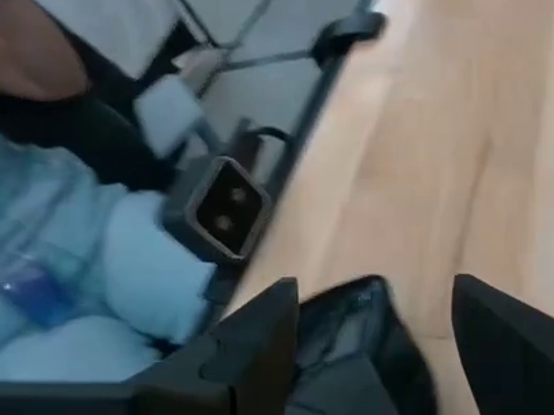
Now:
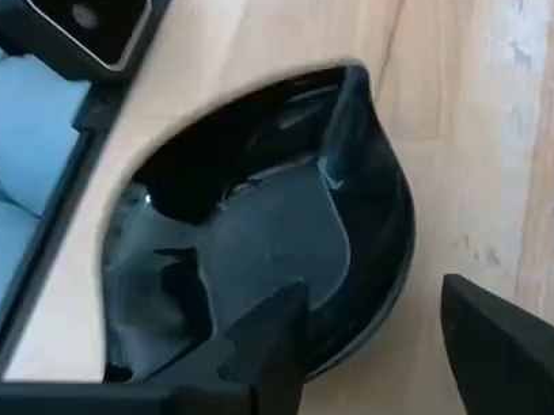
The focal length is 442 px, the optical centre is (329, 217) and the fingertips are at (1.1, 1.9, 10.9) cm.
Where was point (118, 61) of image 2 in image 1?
[241, 251]
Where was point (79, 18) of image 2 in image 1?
[220, 223]
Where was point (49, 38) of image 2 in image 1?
[198, 239]
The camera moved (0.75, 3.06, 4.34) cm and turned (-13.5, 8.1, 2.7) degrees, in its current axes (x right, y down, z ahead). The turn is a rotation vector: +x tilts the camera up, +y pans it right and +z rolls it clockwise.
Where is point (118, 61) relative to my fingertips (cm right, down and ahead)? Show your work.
In image 1: (241, 251)
Lens distortion: small
Corrected for the turn = (241, 251) rotated by (13.5, -8.1, -2.7) degrees = (172, 151)
Parallax in y = 151 - 61 = 90 px
Pixels from centre = 151 - 217 = -66 px
Depth = (focal length × move down - pixels from centre × move ahead) / parallax = (442 × 3.06 - (-66) × 4.34) / 90 = (1352.52 - (-286.44)) / 90 = 1638.96 / 90 = 18.2 cm
Right of the camera = (x - centre x) × depth / focal length = (118 - 329) × 18.2 / 442 = -8.7 cm
Down from the camera = (y - centre y) × depth / focal length = (61 - 217) × 18.2 / 442 = -6.4 cm
From the fingertips = (right, down, depth) - fingertips = (-8.7, -6.4, 18.2) - (1.1, 1.9, 10.9) = (-9.8, -8.3, 7.3) cm
Would closing now pinch that exact spot? no
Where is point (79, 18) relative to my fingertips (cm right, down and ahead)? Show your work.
In image 1: (220, 223)
Lens distortion: small
Corrected for the turn = (220, 223) rotated by (13.5, -8.1, -2.7) degrees = (145, 122)
Parallax in y = 122 - 18 = 104 px
Pixels from centre = 122 - 217 = -95 px
Depth = (focal length × move down - pixels from centre × move ahead) / parallax = (442 × 3.06 - (-95) × 4.34) / 104 = (1352.52 - (-412.3)) / 104 = 1764.82 / 104 = 17.0 cm
Right of the camera ≈ -9.8 cm
Down from the camera ≈ -7.7 cm
From the fingertips = (right, down, depth) - fingertips = (-9.8, -7.7, 17.0) - (1.1, 1.9, 10.9) = (-10.9, -9.6, 6.1) cm
Would closing now pinch that exact spot? no
